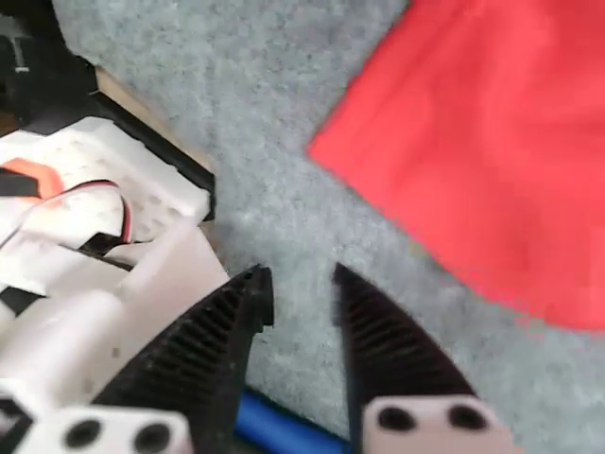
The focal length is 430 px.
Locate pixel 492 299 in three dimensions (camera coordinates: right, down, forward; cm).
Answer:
(7.6, 3.0, 16.8)

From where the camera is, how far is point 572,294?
159mm

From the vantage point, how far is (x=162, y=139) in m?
0.164

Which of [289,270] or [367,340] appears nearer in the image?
[367,340]

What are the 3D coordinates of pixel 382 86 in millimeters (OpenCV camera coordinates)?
(27, -42, 136)

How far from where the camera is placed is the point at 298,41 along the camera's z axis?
13.5cm

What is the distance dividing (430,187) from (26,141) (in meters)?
0.146

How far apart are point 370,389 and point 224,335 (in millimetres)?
37

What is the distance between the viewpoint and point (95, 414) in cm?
7.5

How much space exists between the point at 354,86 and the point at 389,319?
0.244 feet

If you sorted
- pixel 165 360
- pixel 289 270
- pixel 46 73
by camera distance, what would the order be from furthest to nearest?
pixel 289 270 > pixel 46 73 > pixel 165 360

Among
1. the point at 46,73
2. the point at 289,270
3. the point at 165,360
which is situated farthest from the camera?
the point at 289,270

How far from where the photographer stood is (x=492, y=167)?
14.2 centimetres

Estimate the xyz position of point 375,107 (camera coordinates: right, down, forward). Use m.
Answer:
(0.025, -0.037, 0.139)

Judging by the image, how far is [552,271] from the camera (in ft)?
0.512

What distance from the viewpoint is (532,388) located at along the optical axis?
0.188 meters

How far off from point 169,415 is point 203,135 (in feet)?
0.350

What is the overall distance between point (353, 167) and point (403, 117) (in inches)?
0.96

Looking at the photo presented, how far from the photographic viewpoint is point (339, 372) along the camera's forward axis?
20.9 cm

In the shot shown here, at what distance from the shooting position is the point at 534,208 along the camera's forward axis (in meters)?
0.146

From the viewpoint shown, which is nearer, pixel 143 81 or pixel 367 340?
pixel 367 340

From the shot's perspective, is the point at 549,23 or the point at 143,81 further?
the point at 143,81

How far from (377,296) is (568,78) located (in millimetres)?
83
